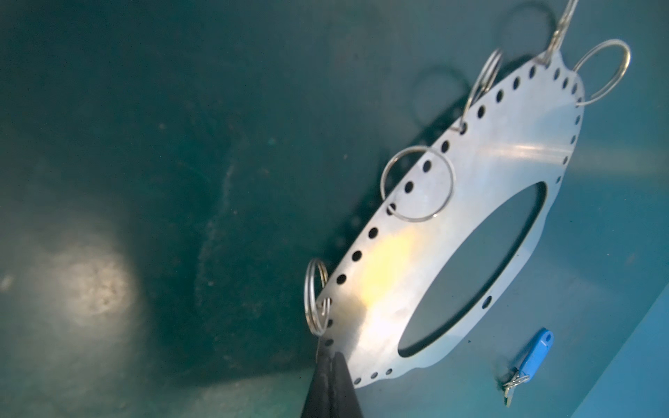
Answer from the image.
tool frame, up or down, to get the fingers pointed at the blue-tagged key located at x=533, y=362 Down
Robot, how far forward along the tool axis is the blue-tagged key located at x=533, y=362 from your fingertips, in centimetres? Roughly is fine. Approx. 7 centimetres
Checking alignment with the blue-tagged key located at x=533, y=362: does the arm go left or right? Right
